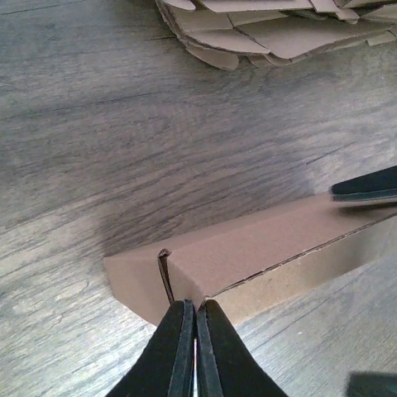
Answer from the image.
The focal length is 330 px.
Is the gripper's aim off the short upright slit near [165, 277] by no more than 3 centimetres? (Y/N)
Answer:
Y.
